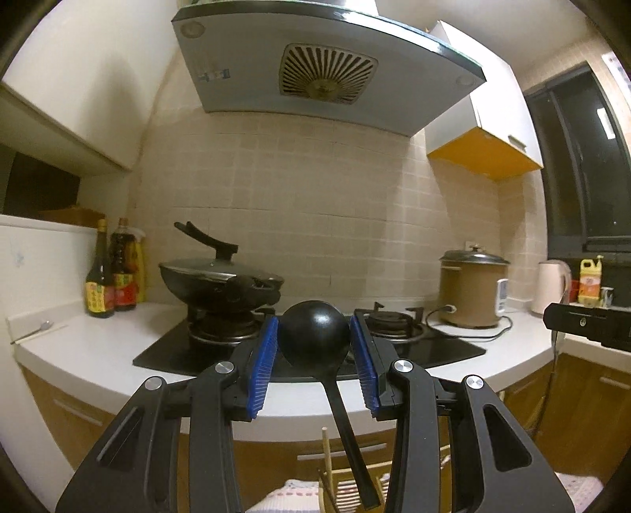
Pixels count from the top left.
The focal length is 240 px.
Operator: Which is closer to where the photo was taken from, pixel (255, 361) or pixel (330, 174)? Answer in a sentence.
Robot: In the depth comparison of pixel (255, 361) and pixel (330, 174), the closer one is pixel (255, 361).
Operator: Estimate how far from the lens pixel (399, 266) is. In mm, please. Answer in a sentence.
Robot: The camera is separated from pixel (399, 266) by 938 mm.
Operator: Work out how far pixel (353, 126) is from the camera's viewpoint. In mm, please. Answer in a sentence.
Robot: The estimated depth of pixel (353, 126) from the camera is 890 mm.
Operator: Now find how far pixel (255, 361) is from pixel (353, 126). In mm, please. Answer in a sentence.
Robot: The distance separating pixel (353, 126) and pixel (255, 361) is roughly 1018 mm.
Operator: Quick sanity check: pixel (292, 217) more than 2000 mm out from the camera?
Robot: no
